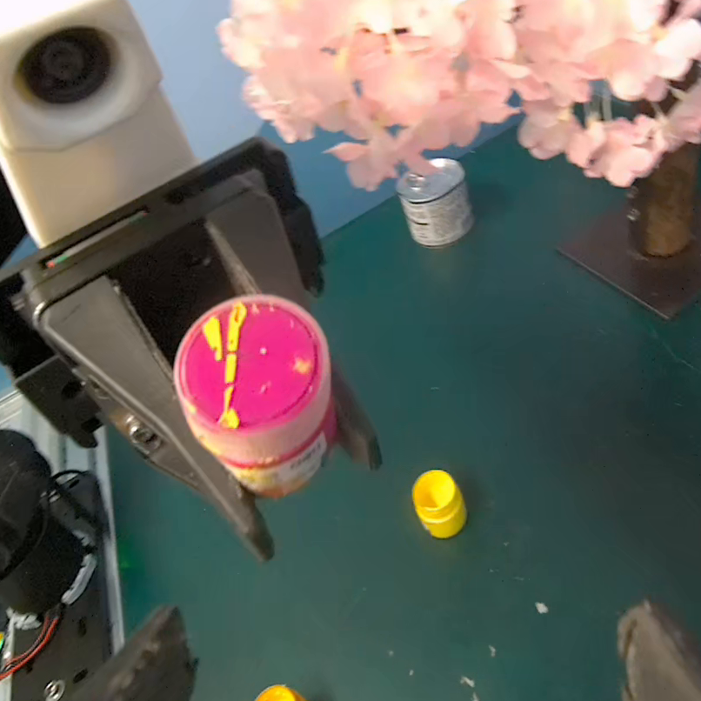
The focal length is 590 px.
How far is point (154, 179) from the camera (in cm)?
18.2
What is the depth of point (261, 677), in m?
0.39
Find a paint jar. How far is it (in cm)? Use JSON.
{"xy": [251, 364], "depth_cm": 11.5}
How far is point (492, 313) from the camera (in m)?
0.57
